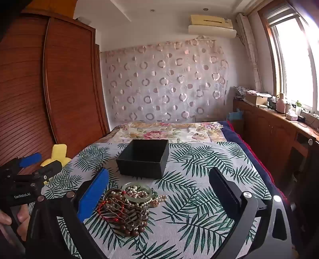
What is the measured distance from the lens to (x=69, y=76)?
2.651 feet

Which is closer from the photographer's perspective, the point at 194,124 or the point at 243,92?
the point at 194,124

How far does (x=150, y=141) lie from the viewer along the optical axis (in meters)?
0.412

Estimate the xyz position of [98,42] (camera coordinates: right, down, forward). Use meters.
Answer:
(-1.242, -1.882, 1.752)

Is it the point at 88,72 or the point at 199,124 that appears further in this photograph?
the point at 199,124

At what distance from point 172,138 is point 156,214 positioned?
100.7 centimetres

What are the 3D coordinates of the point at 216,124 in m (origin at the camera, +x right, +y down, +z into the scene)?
(0.710, -0.129, 1.402)

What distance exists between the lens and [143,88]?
210.6cm

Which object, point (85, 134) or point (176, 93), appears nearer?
point (85, 134)

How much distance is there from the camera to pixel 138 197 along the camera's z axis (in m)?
0.244

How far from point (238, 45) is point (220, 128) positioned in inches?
71.11

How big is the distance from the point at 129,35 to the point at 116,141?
2038 mm

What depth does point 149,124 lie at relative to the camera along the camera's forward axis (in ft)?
5.327

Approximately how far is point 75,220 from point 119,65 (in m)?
2.464

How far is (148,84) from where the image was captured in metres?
2.067

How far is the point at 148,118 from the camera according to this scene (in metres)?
2.313

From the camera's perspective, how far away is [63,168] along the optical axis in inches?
14.35
